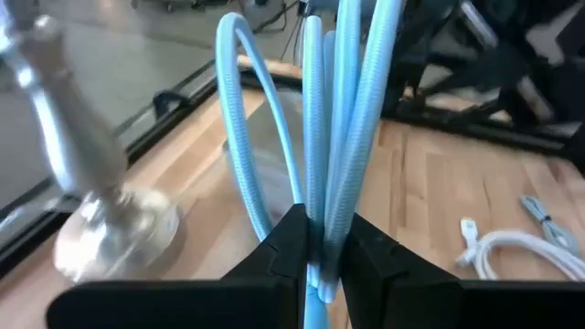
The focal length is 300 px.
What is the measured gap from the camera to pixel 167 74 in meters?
2.724

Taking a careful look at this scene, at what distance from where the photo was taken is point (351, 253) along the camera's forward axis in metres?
0.082

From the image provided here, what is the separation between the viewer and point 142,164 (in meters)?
0.472

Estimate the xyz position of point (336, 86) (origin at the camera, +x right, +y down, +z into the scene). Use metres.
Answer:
(0.012, -0.024, 0.087)

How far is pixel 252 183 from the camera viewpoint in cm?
10.2

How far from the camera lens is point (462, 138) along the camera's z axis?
615 mm

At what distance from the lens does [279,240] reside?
0.077 meters

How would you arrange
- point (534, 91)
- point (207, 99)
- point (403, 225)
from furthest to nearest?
point (207, 99)
point (403, 225)
point (534, 91)

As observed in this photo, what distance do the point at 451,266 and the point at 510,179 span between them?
25.7 cm

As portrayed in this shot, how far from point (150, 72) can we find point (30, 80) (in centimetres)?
285.5

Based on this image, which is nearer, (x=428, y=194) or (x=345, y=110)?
(x=345, y=110)

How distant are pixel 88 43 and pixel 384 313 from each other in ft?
12.913

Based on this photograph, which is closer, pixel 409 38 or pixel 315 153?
pixel 315 153

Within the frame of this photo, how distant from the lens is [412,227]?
1.386ft

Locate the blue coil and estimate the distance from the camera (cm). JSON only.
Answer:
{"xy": [317, 239], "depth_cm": 9.3}

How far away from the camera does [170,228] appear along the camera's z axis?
348 mm

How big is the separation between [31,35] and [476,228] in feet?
1.719

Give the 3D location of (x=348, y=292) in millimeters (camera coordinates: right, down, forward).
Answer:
(16, 37, 87)
